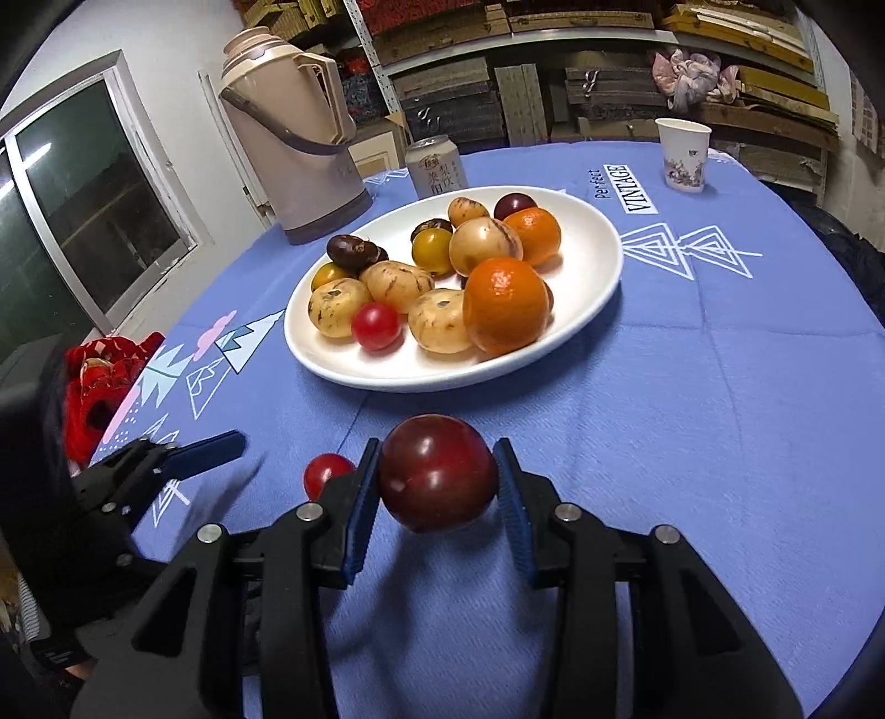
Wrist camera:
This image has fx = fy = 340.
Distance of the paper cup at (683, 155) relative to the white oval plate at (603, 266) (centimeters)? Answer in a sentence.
As the crow flies, the white oval plate at (603, 266) to the paper cup at (683, 155) is 25.1 cm.
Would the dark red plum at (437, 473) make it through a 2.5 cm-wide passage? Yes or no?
No
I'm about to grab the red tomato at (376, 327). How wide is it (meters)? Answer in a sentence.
The red tomato at (376, 327) is roughly 0.033 m across.
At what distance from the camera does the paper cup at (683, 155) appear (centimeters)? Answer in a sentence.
The paper cup at (683, 155) sits 25.4 cm from the camera.
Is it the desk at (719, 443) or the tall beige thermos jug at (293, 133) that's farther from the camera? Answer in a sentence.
Of the desk at (719, 443) and the tall beige thermos jug at (293, 133), the more distant from the viewpoint is the tall beige thermos jug.
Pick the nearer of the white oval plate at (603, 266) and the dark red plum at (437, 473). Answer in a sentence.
Of the two, the white oval plate at (603, 266) and the dark red plum at (437, 473), the one nearest the camera is the dark red plum.
